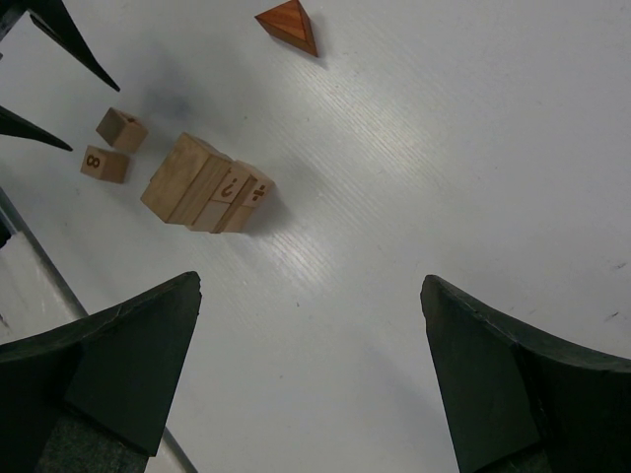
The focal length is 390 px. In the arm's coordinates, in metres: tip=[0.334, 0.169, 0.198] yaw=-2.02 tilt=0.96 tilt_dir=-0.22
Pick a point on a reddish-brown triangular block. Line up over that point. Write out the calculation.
Reddish-brown triangular block: at (286, 22)
Where the gripper would land: (388, 266)
Gap right in the image: about -0.079 m
Gap up in the image: about 0.208 m
Image right, in the arm's axes = (cos(yaw), sin(yaw)) = (cos(-2.02), sin(-2.02)) = (-0.434, -0.901)
Image up, in the arm's axes = (-sin(yaw), cos(yaw)) = (0.901, -0.434)
Move = gap right * image right + gap up * image up = -0.079 * (-0.434, -0.901) + 0.208 * (0.901, -0.434) = (0.222, -0.019) m
Target = tip + move = (0.334, 0.169) + (0.222, -0.019) = (0.556, 0.150) m
Length of the move = sqrt(0.222^2 + (-0.019)^2) = 0.223 m
Lined up already (within 0.02 m)? 0.223 >= 0.02, so no
